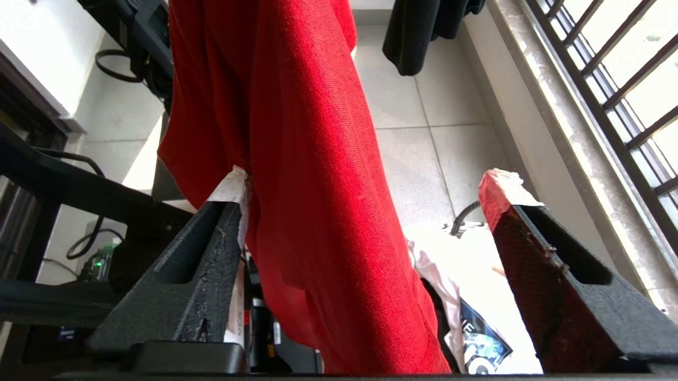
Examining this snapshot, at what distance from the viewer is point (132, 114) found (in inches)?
48.51

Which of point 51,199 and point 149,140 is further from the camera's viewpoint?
point 149,140

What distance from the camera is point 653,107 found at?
80.1 centimetres

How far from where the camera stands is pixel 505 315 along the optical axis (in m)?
0.61

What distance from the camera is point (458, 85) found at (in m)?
1.42

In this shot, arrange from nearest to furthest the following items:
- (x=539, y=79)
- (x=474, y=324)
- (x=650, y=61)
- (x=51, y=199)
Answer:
(x=51, y=199) < (x=474, y=324) < (x=650, y=61) < (x=539, y=79)

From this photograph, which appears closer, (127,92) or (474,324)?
(474,324)

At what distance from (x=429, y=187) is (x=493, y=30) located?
63.8cm

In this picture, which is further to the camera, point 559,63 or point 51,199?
point 559,63

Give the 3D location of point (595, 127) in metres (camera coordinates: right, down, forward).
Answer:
(0.682, -0.172, 0.908)

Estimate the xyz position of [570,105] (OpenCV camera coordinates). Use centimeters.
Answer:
(65.5, -24.7, 96.9)

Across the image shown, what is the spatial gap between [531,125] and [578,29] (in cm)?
28.7

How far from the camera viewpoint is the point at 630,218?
79.7 centimetres

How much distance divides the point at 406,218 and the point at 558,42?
0.71 metres

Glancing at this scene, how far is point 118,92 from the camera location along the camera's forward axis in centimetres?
128.4

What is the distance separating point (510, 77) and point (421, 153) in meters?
0.39

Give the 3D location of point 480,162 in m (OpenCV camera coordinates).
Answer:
(0.494, -0.103, 1.214)

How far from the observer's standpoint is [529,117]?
3.493ft

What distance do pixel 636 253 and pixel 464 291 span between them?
0.46m

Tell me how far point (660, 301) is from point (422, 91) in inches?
39.12

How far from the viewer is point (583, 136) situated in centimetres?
91.5

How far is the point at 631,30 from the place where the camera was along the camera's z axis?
2.746ft

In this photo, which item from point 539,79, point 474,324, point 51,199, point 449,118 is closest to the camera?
point 51,199
